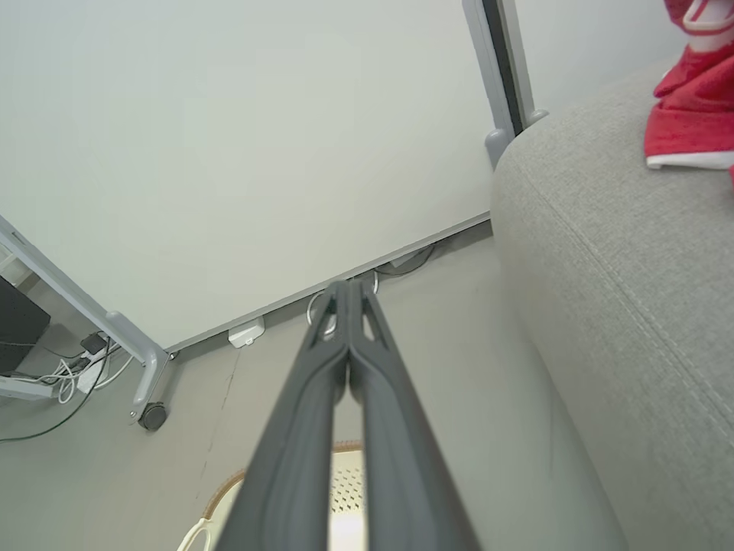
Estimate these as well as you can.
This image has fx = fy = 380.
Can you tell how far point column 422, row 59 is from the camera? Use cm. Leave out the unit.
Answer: 61.0
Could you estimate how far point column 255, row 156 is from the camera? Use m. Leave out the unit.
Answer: 0.680
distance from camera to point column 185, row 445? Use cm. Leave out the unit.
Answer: 78.3
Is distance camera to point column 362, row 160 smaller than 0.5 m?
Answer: no
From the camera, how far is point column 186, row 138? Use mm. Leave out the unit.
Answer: 648
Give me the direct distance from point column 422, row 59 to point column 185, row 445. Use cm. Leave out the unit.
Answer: 88.6
